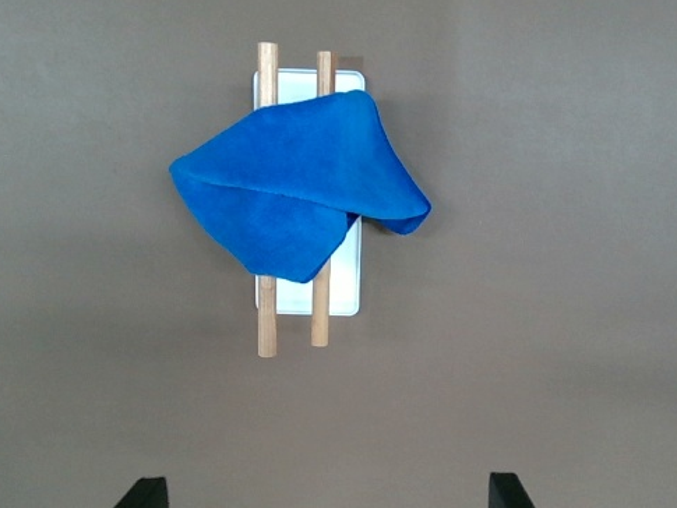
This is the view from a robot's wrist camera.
### Can you tell how far the surface at (214, 71) is from the camera?
52.9 cm

### how far is it the surface at (429, 57) to the surface at (236, 56)
18.2 cm

### The surface at (271, 69) and the surface at (507, 250): distance?
29.3 cm

### Which of these two is further from the camera: the surface at (271, 69), the surface at (507, 250)?
the surface at (507, 250)

### camera to the surface at (429, 57) distance pls
51.6 cm

### How far off is the surface at (159, 265) from whoever took this picture?
56.3 cm

### Check: the surface at (676, 108) nearer than 100 cm to camera? Answer yes or no.
yes

### What's the straight distance from the surface at (214, 71) over to the surface at (676, 108)?
44.6 cm

